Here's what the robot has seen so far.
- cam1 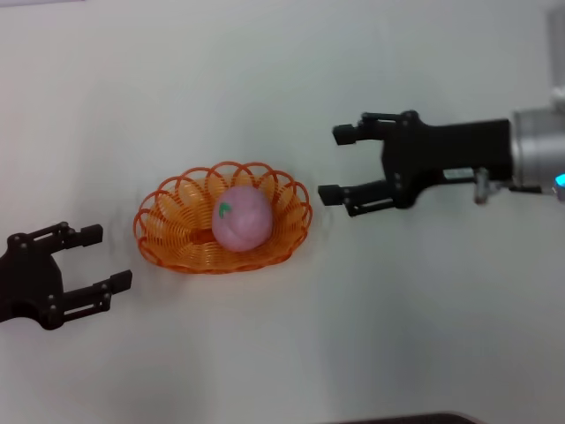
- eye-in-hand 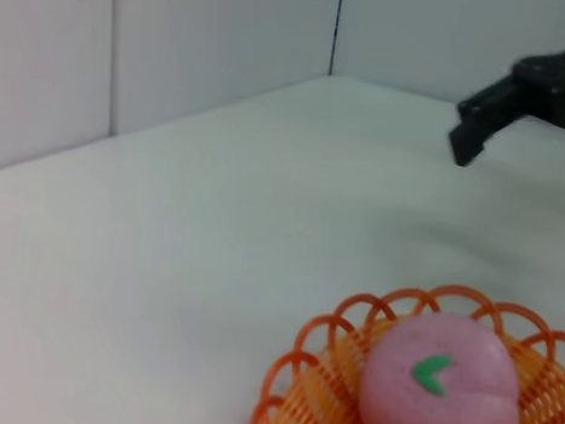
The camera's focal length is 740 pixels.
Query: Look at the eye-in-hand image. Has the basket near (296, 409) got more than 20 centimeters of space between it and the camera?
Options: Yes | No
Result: Yes
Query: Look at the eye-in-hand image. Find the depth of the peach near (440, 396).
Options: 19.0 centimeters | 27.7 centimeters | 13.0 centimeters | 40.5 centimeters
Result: 27.7 centimeters
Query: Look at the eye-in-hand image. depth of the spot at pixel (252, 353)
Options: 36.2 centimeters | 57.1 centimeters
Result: 36.2 centimeters
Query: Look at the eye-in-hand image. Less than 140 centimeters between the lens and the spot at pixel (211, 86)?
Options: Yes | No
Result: Yes
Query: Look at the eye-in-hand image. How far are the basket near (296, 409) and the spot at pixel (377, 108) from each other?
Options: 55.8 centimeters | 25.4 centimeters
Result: 55.8 centimeters
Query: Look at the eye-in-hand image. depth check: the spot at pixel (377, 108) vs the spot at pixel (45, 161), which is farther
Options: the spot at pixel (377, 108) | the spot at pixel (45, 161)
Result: the spot at pixel (377, 108)
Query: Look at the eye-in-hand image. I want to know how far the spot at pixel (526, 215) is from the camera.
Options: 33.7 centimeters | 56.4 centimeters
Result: 56.4 centimeters
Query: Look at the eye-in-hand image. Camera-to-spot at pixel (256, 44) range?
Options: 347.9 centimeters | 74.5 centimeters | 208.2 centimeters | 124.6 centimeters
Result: 74.5 centimeters
